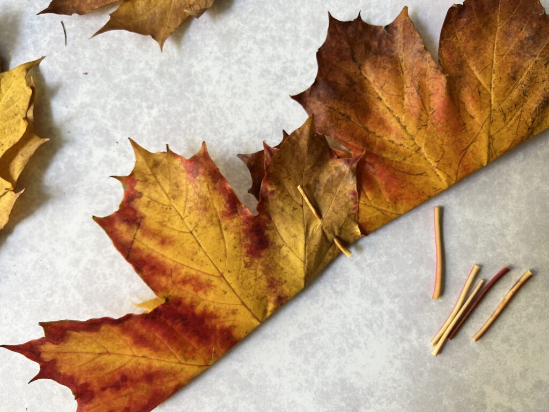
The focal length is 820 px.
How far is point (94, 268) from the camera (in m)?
0.34
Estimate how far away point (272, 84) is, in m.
0.34
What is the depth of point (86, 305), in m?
0.34
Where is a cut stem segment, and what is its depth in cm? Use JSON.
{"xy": [439, 254], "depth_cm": 33.1}
